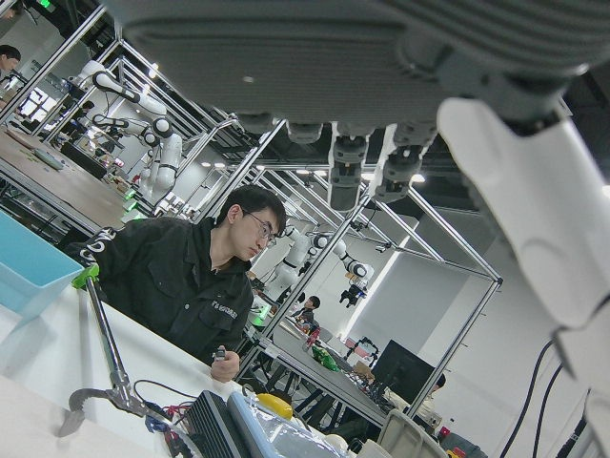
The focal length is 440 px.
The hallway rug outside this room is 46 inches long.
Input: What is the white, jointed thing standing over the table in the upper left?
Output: It is a robot arm.
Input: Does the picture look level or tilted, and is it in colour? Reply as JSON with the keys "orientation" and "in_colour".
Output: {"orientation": "tilted", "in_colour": true}
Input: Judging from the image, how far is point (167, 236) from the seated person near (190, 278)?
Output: 14.4 cm
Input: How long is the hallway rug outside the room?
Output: 46 inches
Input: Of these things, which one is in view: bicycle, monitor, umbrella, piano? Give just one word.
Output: Monitor
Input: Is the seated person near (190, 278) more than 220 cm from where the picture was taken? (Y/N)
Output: N
